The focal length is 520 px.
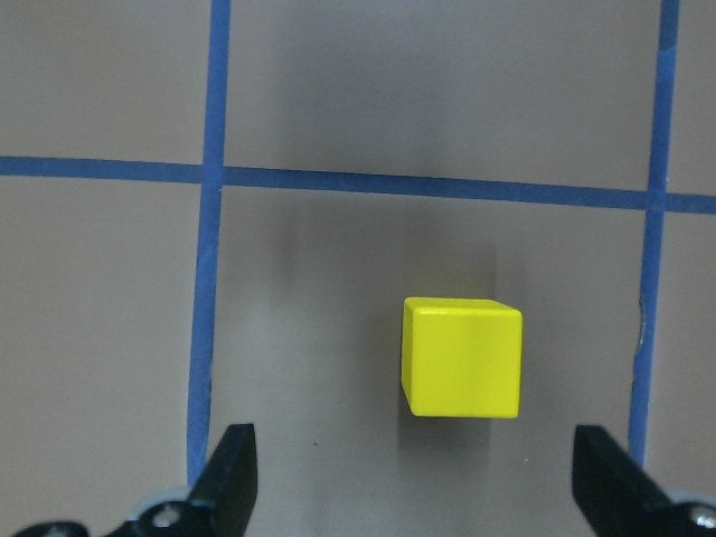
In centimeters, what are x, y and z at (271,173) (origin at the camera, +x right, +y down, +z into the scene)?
(-5.3, -5.1, 28.7)

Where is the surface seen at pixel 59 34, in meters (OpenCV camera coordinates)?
(-0.165, -0.126, 0.280)

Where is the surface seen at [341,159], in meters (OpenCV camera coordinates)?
(-0.014, -0.059, 0.287)

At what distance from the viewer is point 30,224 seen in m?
0.285

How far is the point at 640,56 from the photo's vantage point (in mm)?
286

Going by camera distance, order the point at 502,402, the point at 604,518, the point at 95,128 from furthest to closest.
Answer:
the point at 95,128 > the point at 502,402 > the point at 604,518

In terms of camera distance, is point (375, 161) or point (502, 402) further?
point (375, 161)

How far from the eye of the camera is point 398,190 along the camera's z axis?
288mm

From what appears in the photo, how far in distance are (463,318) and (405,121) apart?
0.377 feet

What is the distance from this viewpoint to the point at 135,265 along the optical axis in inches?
11.36

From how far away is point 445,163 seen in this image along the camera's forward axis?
28.8cm

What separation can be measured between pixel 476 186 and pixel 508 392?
0.112 metres

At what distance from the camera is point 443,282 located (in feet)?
0.960

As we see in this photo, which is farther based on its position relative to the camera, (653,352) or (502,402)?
(653,352)

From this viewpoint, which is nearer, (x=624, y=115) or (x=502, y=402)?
(x=502, y=402)

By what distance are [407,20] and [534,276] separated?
156mm

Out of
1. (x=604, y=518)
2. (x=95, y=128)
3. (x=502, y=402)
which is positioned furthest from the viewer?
(x=95, y=128)

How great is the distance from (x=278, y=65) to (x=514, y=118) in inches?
5.18

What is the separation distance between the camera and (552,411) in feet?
0.979

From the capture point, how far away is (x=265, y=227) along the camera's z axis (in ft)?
0.948

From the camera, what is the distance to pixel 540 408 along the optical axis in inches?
11.74

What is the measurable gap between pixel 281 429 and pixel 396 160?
16.4cm

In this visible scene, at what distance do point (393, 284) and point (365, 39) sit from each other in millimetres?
134
